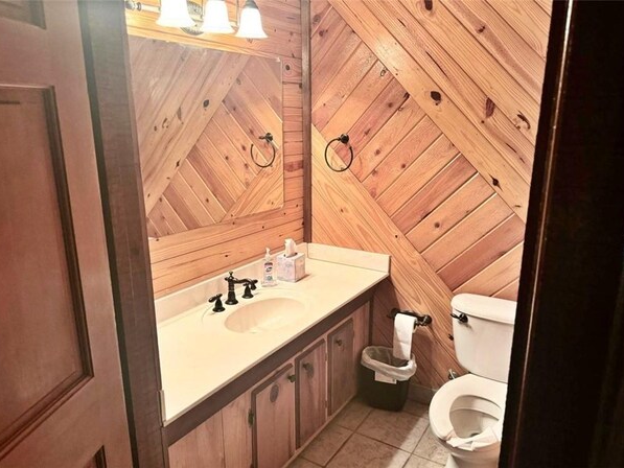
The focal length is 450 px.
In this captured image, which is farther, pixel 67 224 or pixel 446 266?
pixel 446 266

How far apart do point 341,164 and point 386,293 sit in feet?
2.58

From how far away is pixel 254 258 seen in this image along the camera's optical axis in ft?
7.97

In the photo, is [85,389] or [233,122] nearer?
[85,389]

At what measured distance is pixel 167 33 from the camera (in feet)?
5.97

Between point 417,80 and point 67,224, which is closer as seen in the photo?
point 67,224

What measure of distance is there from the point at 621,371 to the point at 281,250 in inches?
88.8

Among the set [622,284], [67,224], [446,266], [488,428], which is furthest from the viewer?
[446,266]

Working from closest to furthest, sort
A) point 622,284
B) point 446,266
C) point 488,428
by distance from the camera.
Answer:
point 622,284
point 488,428
point 446,266

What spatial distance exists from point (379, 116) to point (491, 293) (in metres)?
1.09

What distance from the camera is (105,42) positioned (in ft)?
2.72

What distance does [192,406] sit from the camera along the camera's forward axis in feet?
4.52

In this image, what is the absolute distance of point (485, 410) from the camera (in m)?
2.07

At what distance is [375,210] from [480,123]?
709mm

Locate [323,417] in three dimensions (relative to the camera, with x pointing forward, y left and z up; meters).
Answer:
(2.28, -0.06, -0.94)

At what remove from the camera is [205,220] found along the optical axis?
2.11m

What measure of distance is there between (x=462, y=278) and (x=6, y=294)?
2.11m

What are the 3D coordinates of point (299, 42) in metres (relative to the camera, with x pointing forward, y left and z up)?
(2.54, 0.07, 1.09)

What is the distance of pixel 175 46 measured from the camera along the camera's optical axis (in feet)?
6.07

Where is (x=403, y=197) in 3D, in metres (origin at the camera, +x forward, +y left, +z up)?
(2.43, -0.50, 0.20)

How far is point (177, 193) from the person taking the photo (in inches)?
76.9

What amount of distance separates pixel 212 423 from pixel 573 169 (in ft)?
4.83

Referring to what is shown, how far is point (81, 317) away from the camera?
800 mm
